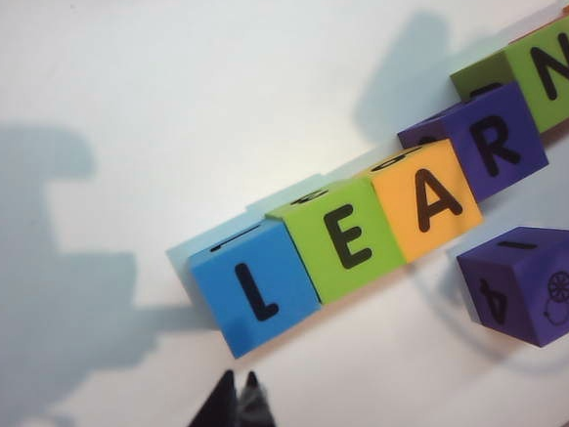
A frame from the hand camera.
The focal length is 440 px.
In camera coordinates, point (543, 111) has a depth of 24.1 cm.
The camera sees point (265, 106) at a depth of 26.0 cm.
In this image, the depth of point (226, 147) is roughly 25.6 cm.
The nearer to the camera, of point (59, 135) and point (337, 326), is point (59, 135).
Relative to the camera, point (77, 208) sits at a depth of 24.0 cm.
The distance from the camera to point (130, 328) is 24.8 cm.
Point (337, 326) lies at a distance from point (543, 111) of about 16.8 cm.
